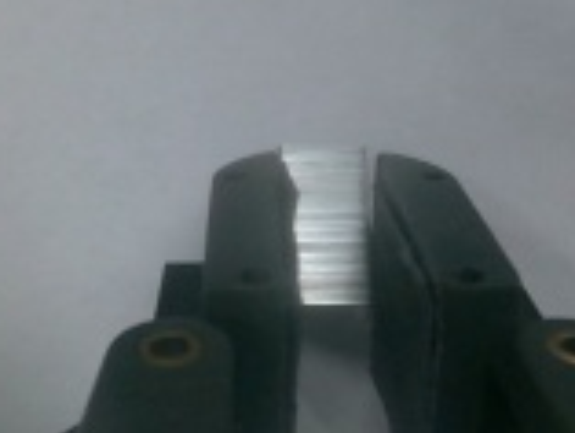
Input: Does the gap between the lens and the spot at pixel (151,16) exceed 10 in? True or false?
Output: false
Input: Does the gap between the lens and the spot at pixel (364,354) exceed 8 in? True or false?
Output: false
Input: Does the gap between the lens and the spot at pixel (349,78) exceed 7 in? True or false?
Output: false
